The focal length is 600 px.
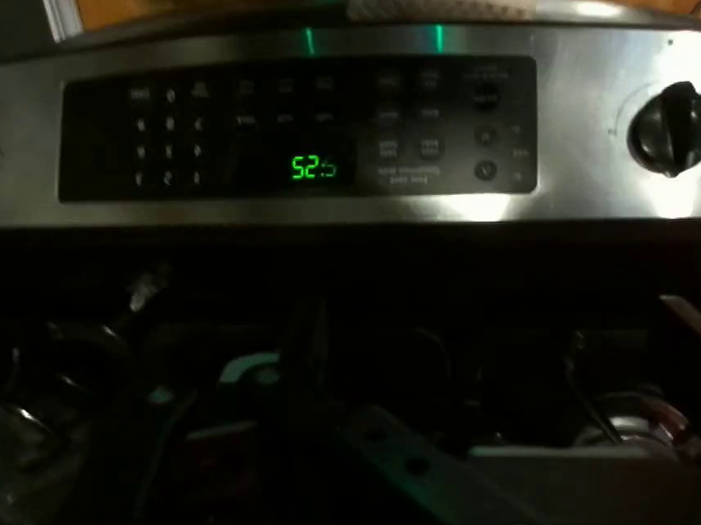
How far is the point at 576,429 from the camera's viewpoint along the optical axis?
0.355 metres

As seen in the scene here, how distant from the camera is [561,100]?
0.338 metres

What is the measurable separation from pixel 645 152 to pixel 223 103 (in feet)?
0.792

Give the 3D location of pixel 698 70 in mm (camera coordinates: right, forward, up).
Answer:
(194, 326, 107)

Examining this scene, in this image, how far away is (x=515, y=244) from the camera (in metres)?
0.359

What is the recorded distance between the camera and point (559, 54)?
33.5 centimetres

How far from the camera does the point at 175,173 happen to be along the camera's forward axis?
356 mm

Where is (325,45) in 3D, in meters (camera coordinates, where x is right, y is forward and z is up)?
(-0.014, 0.343, 0.125)

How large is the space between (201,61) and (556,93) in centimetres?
20.5

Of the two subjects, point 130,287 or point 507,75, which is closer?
point 507,75

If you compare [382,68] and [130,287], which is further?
[130,287]

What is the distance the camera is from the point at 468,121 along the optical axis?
341 millimetres

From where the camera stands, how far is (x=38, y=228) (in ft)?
1.220

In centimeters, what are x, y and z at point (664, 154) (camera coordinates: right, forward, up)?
(17.5, 32.8, 6.0)

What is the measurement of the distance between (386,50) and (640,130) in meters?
0.150

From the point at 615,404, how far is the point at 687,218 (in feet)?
0.388

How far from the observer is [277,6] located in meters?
0.465

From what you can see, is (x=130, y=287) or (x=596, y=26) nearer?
(x=596, y=26)

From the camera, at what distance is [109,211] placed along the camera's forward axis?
1.195ft

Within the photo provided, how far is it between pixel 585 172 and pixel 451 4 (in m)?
0.182

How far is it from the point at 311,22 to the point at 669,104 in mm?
209
